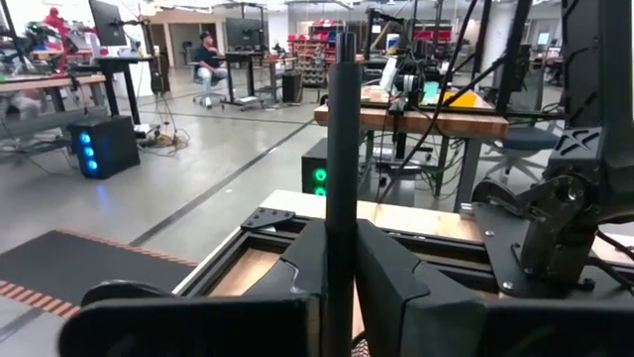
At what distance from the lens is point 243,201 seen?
2390mm

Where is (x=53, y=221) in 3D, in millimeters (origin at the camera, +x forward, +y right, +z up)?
(2115, -1769, -268)

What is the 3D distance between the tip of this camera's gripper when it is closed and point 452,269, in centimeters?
30.7

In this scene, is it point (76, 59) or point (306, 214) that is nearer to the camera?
point (306, 214)

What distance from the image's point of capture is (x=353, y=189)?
0.103 metres

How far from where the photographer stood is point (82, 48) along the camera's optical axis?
3.094 metres

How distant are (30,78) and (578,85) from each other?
3278mm

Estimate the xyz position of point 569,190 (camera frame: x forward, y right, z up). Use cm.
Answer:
(28.4, 22.4, -0.8)

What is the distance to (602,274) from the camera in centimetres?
33.9

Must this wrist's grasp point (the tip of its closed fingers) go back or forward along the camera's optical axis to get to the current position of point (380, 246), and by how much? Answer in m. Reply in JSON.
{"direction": "back", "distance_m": 0.026}

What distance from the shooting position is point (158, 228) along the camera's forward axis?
2.041 metres

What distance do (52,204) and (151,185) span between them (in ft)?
2.164

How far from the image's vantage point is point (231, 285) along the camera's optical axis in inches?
14.21

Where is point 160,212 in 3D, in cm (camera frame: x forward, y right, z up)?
(223.0, -110.5, -21.8)

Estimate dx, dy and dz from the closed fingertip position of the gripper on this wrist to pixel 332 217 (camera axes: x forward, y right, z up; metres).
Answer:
(-0.007, -0.006, 0.008)

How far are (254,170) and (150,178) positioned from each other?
895mm

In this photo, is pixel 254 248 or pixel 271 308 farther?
pixel 254 248

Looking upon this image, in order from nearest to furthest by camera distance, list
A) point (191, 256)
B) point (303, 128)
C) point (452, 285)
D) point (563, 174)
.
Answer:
point (452, 285)
point (563, 174)
point (191, 256)
point (303, 128)

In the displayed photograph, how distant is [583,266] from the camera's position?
0.322 m

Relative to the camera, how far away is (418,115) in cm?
126.0

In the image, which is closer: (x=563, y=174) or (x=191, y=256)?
(x=563, y=174)

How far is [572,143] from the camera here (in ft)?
0.948

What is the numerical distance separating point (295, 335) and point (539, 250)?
0.385 metres

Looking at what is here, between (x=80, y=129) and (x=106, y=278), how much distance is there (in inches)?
63.63

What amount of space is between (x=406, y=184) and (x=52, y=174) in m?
3.101

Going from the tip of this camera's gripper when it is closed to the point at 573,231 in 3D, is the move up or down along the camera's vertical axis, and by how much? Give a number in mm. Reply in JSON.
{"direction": "down", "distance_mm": 30}

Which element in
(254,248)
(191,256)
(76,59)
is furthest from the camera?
(76,59)
